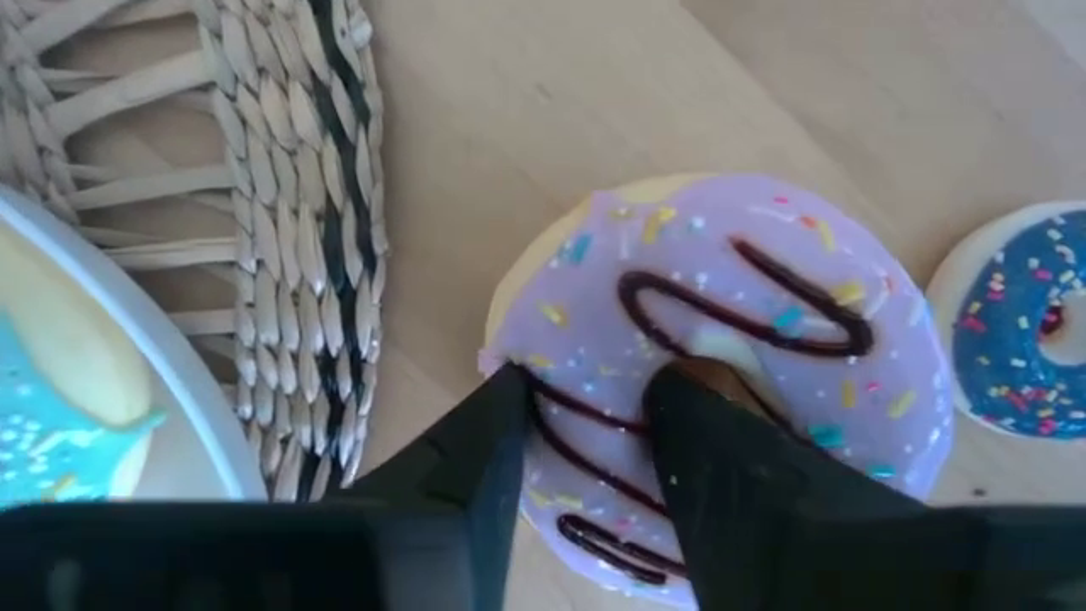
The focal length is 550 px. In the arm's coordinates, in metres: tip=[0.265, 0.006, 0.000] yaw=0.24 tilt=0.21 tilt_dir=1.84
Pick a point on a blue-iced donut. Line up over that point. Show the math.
Blue-iced donut: at (1035, 323)
Going straight down, the gripper lands at: (595, 396)
Offset right in the image ~ 0.087 m
Offset up in the image ~ 0.015 m
Image right, in the arm's axes = (cos(yaw), sin(yaw)) = (cos(0.24), sin(0.24)) = (0.971, 0.238)
Image up, in the arm's axes = (-sin(yaw), cos(yaw)) = (-0.238, 0.971)
Move = offset right * image right + offset up * image up = 0.087 * (0.971, 0.238) + 0.015 * (-0.238, 0.971) = (0.081, 0.035) m
Target = tip + move = (0.265, 0.006) + (0.081, 0.035) = (0.346, 0.041) m
Length of the move = sqrt(0.081**2 + 0.035**2) = 0.088 m
Already lined up (within 0.02 m)? 0.088 >= 0.02, so no
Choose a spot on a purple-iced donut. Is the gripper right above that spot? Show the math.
Purple-iced donut: at (730, 340)
Going straight down, the gripper lands at: (595, 396)
Offset right in the image ~ 0.021 m
Offset up in the image ~ 0.015 m
Image right, in the arm's axes = (cos(yaw), sin(yaw)) = (cos(0.24), sin(0.24)) = (0.971, 0.238)
Image up, in the arm's axes = (-sin(yaw), cos(yaw)) = (-0.238, 0.971)
Move = offset right * image right + offset up * image up = 0.021 * (0.971, 0.238) + 0.015 * (-0.238, 0.971) = (0.017, 0.020) m
Target = tip + move = (0.265, 0.006) + (0.017, 0.020) = (0.282, 0.026) m
Length of the move = sqrt(0.017**2 + 0.020**2) = 0.026 m
Lined up (within 0.02 m)? 0.026 >= 0.02, so no
